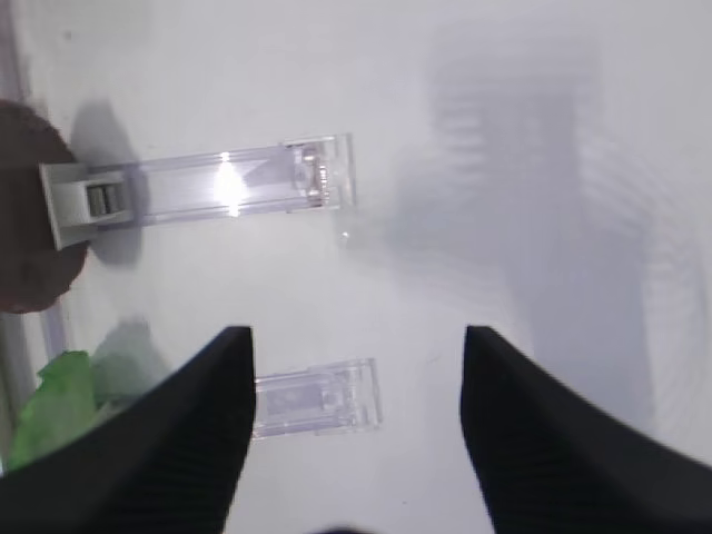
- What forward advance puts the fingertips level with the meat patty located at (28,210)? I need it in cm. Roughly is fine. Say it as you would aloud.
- twelve centimetres
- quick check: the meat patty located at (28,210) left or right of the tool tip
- left
